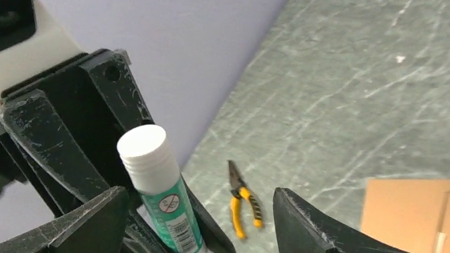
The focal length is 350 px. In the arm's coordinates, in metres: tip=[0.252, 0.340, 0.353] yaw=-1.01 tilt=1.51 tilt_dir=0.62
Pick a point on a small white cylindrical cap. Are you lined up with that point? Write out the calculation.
Small white cylindrical cap: pixel (143, 146)
Spot straight below the gripper: (201, 194)
Offset right in the image ≈ 0.005 m (as if seen from straight overhead; perspective puts the point's pixel left of the landing spot)
Offset up in the image ≈ 0.006 m
Image right, in the arm's axes = (cos(yaw), sin(yaw)) = (cos(-1.01), sin(-1.01)) = (0.532, -0.847)
Image up, in the arm's axes = (-sin(yaw), cos(yaw)) = (0.847, 0.532)
Move = offset right × image right + offset up × image up = 0.005 × (0.532, -0.847) + 0.006 × (0.847, 0.532) = (0.008, -0.001) m
New position = tip + move = (0.252, 0.340) + (0.008, -0.001) = (0.260, 0.339) m
Length of the move = √(0.008² + (-0.001)²) = 0.008 m
Lined up (within 0.02 m)? 0.008 < 0.02, so yes
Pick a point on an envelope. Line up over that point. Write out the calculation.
Envelope: pixel (428, 216)
Spot straight below the gripper: (201, 194)
Offset right in the image ≈ 0.004 m
Offset up in the image ≈ 0.092 m (as if seen from straight overhead; perspective puts the point's pixel below the landing spot)
Image right, in the arm's axes = (cos(yaw), sin(yaw)) = (cos(-1.01), sin(-1.01)) = (0.532, -0.847)
Image up, in the arm's axes = (-sin(yaw), cos(yaw)) = (0.847, 0.532)
Move = offset right × image right + offset up × image up = 0.004 × (0.532, -0.847) + 0.092 × (0.847, 0.532) = (0.080, 0.046) m
New position = tip + move = (0.252, 0.340) + (0.080, 0.046) = (0.332, 0.386) m
Length of the move = √(0.080² + 0.046²) = 0.092 m
Already lined up (within 0.02 m)? 0.092 ≥ 0.02, so no
